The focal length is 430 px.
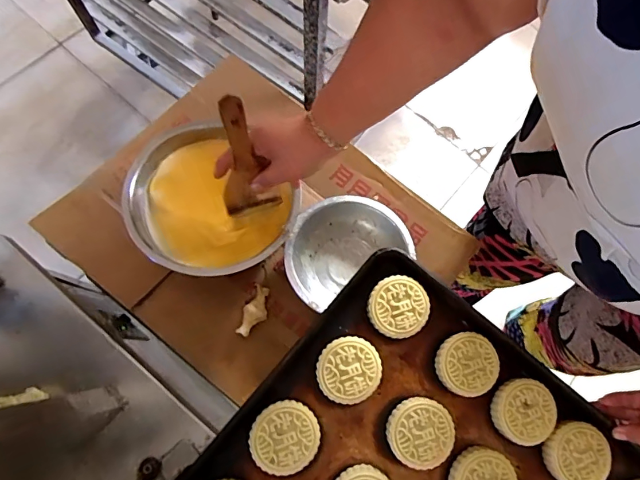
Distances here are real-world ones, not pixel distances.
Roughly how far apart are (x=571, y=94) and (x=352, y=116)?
25.0 cm

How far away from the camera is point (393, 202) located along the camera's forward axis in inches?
27.22

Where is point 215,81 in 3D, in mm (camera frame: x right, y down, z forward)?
(-170, -263, 747)

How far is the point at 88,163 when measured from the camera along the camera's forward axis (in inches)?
50.83

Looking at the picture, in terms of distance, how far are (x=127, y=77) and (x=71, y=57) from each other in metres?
0.171

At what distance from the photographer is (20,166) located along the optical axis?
127.9 centimetres

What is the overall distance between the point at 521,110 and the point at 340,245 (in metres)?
0.975

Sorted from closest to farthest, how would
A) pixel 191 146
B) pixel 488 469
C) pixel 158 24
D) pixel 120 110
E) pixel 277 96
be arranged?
pixel 488 469 < pixel 191 146 < pixel 277 96 < pixel 158 24 < pixel 120 110

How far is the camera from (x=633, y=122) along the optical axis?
0.216m

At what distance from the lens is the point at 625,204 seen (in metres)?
0.246

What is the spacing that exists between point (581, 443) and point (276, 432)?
339 mm

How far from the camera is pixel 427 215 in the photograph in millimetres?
679

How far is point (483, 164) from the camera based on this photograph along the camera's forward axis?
1.361m

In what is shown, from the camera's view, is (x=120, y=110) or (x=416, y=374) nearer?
(x=416, y=374)

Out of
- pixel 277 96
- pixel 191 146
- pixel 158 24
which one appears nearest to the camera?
pixel 191 146

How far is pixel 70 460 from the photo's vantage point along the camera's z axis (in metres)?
0.489

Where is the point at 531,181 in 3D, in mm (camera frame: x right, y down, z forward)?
(249, -69, 483)

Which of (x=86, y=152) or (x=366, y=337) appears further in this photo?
(x=86, y=152)

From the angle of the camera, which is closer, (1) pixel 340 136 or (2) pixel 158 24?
(1) pixel 340 136

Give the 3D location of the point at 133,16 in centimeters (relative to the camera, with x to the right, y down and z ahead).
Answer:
(-44.9, -54.5, 112.2)

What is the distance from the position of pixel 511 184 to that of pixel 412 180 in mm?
835

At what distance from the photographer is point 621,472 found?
0.489m

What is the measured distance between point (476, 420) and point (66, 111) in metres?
1.349
